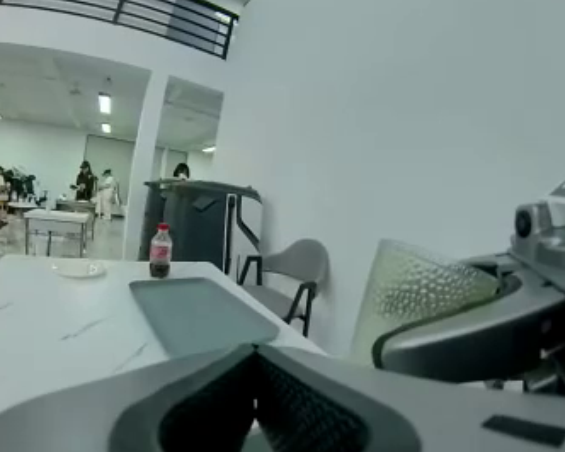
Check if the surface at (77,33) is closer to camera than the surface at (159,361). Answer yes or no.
No.
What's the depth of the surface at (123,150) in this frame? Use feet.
Around 16.3 ft.
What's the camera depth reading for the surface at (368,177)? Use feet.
Around 4.7 ft.
